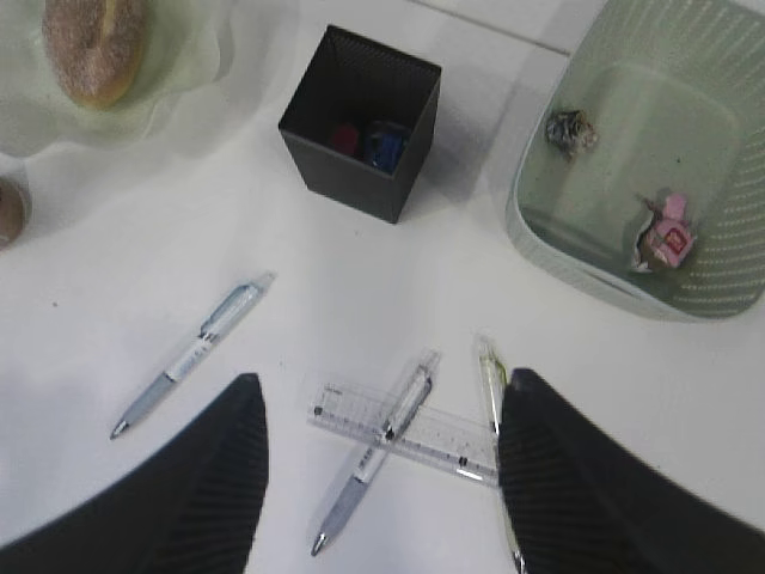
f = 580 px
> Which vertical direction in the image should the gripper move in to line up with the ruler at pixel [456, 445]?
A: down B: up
A
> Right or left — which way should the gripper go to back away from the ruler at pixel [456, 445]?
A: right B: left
B
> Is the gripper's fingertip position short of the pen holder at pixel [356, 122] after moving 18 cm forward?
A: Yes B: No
A
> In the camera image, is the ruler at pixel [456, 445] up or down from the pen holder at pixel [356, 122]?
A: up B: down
B
